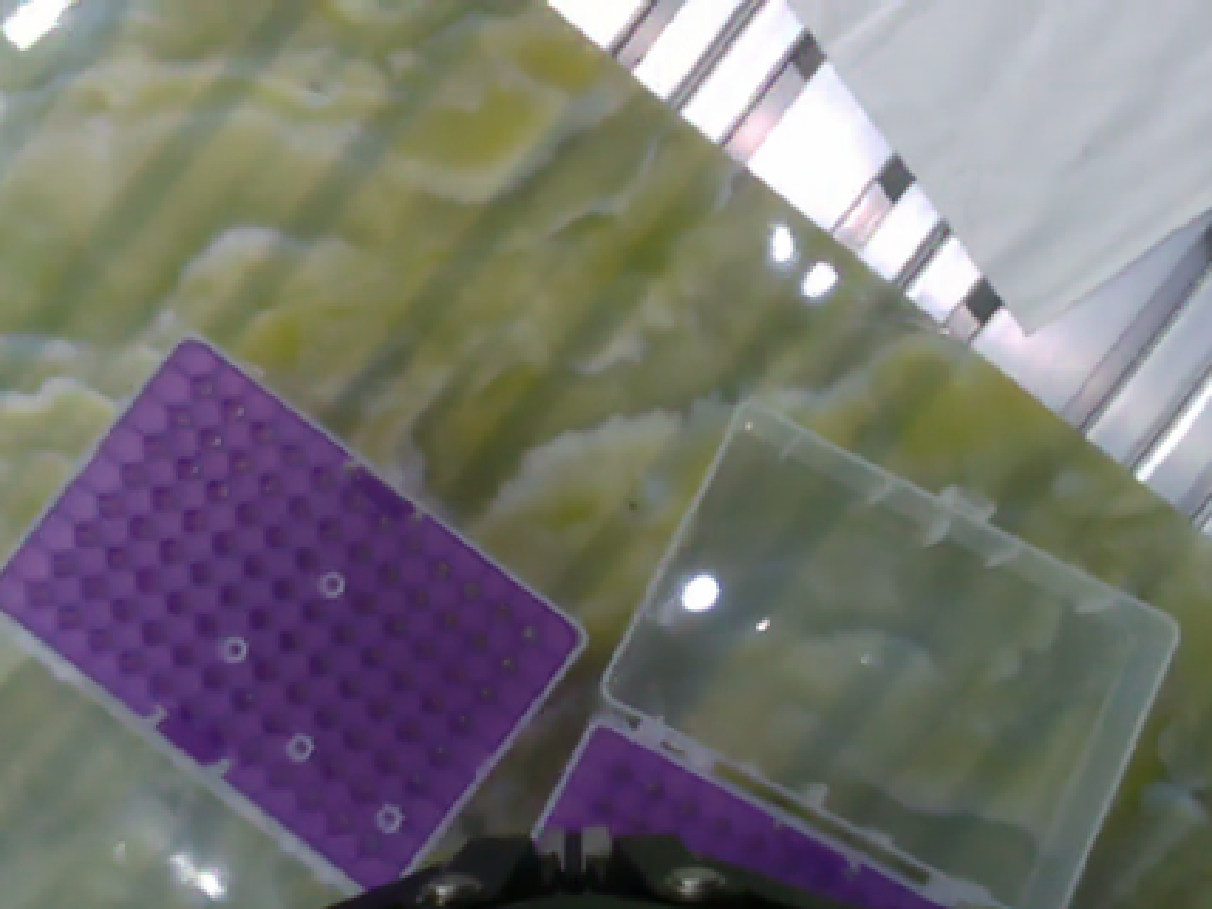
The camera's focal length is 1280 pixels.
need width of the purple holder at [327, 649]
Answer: 79 mm
